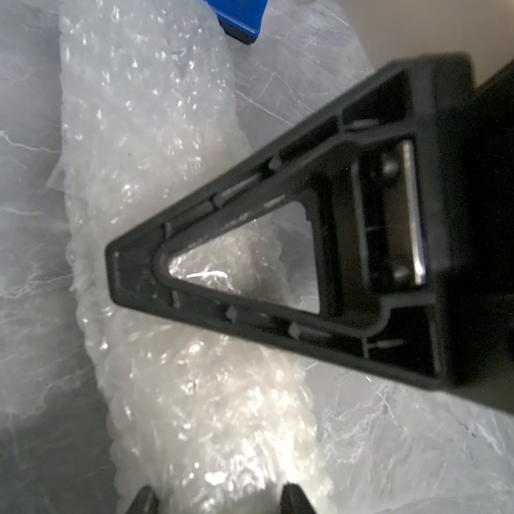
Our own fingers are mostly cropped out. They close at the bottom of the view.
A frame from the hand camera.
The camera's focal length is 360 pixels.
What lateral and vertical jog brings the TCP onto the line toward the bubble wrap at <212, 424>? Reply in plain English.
About 0.004 metres to the left and 0.019 metres up.

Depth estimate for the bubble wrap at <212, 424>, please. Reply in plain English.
The camera is 0.093 metres from the bubble wrap at <212, 424>.

